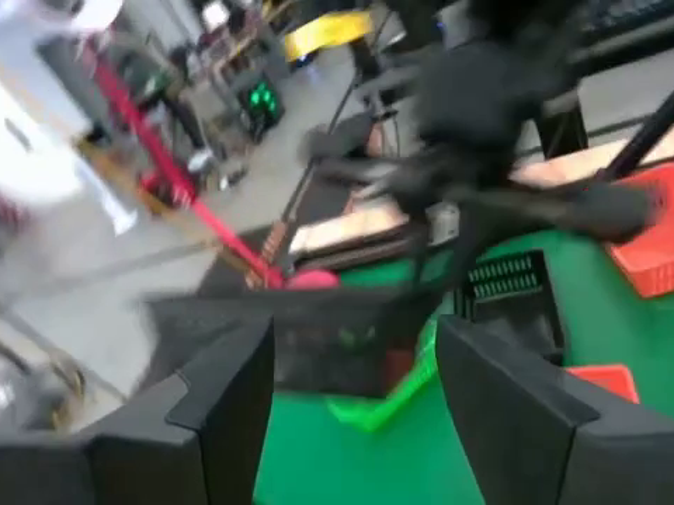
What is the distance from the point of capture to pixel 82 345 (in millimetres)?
3195

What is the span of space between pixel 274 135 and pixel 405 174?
172.74 inches

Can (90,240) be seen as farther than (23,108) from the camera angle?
Yes

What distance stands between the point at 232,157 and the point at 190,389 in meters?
4.301

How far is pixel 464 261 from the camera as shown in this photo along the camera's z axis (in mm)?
242

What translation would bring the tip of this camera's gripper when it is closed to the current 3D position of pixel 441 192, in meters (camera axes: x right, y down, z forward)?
(0.049, -0.052, 0.134)

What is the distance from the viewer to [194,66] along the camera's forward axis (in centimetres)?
384.0

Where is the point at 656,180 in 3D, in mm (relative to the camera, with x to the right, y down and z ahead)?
(380, -86, 549)

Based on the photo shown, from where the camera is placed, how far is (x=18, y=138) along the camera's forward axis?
3.870 metres

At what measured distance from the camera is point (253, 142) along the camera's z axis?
4.224m

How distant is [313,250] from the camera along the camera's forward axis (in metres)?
0.877

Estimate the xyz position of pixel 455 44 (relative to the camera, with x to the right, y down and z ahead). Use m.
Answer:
(0.059, -0.104, 0.229)

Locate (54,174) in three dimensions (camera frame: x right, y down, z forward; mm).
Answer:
(-2651, -730, 4148)

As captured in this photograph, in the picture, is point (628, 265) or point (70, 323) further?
point (70, 323)

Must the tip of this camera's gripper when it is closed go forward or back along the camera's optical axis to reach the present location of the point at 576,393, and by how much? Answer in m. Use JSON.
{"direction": "back", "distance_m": 0.043}

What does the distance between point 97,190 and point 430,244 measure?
4.701m

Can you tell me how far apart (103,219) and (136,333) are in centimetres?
251.5

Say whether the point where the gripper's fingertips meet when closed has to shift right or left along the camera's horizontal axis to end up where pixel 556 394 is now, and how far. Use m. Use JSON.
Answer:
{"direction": "right", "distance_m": 0.025}

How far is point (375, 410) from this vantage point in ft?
1.629

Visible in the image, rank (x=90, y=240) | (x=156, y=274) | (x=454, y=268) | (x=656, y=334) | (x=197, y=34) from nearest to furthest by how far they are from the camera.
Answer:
(x=454, y=268)
(x=656, y=334)
(x=156, y=274)
(x=197, y=34)
(x=90, y=240)

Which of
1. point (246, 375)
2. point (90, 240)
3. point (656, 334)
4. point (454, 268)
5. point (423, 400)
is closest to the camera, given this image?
point (246, 375)

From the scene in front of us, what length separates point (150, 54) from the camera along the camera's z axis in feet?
12.297

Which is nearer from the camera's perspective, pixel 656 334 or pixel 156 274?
pixel 656 334

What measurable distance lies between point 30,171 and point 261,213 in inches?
95.25

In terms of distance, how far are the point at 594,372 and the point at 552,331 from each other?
10.6 centimetres

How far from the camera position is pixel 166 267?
353.6 cm

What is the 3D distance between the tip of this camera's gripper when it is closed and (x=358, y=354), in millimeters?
119
